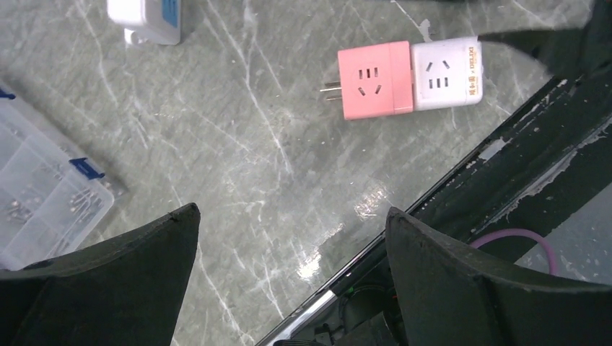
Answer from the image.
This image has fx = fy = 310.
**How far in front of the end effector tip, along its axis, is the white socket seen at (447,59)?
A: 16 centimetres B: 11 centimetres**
A: 16 centimetres

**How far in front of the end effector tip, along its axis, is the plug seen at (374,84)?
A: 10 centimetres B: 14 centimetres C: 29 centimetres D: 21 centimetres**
B: 14 centimetres

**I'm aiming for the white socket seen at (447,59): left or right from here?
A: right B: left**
A: right

